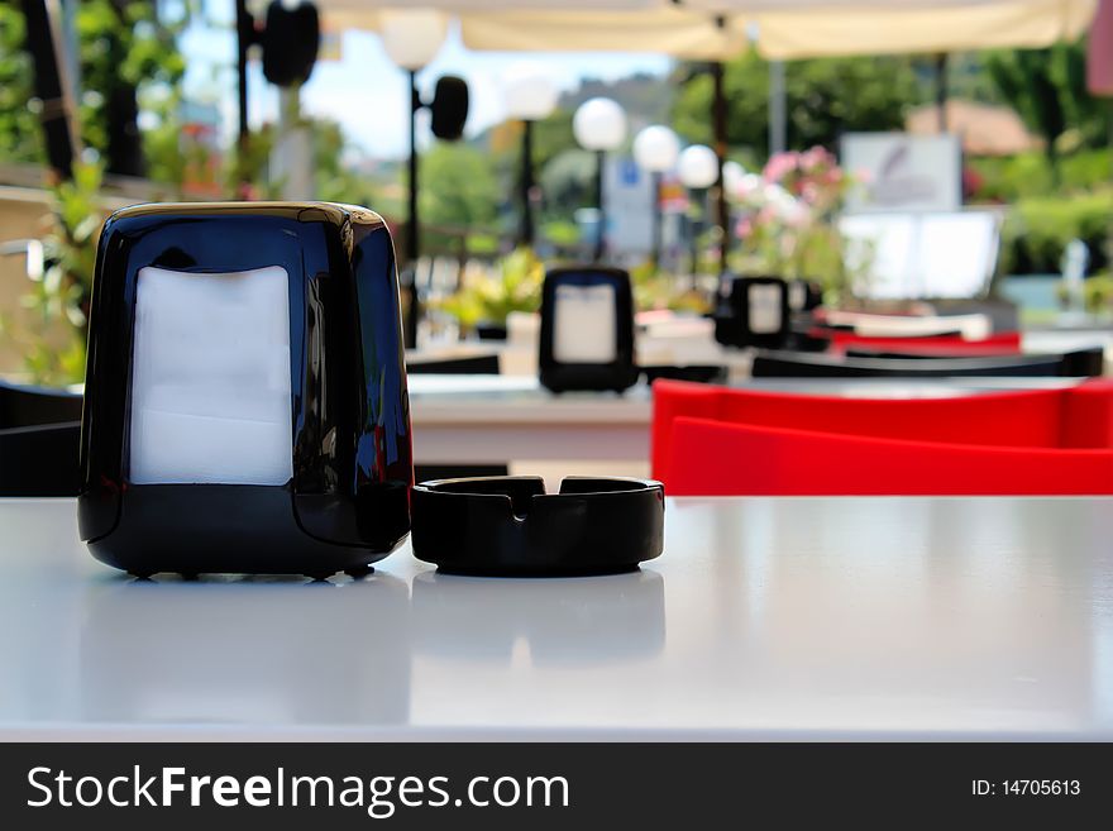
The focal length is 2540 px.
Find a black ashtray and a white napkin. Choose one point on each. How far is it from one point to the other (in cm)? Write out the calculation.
Black ashtray: at (538, 524), depth ≈ 91.6 cm
White napkin: at (211, 377), depth ≈ 93.0 cm
Gap across the image ≈ 13.1 cm
Depth gap = 93.0 - 91.6 = 1.4 cm
Distance = sqrt(gap across the image^2 + depth gap^2) = sqrt(13.1^2 + 1.4^2) = 13.2 cm
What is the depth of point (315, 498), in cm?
91.7
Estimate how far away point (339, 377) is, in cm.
92.4
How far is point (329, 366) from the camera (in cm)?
92.3
